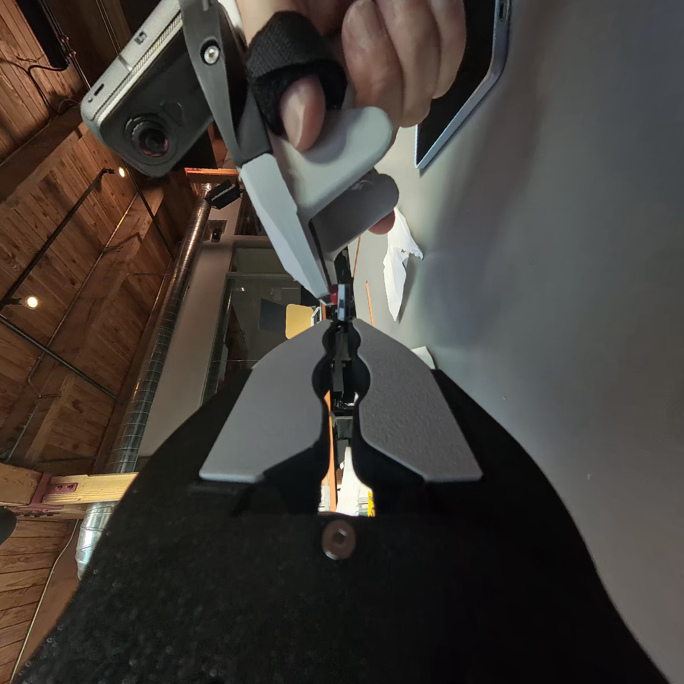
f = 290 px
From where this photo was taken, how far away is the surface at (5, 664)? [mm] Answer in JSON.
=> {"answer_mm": 2453}
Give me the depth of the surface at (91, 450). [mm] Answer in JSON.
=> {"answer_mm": 3440}
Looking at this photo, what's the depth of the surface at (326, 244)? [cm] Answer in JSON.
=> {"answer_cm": 15.0}
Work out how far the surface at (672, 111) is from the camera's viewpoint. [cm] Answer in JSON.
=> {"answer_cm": 10.7}
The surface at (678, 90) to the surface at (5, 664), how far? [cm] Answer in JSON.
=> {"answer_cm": 476.1}
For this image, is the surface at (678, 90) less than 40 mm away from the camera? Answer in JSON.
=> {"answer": false}
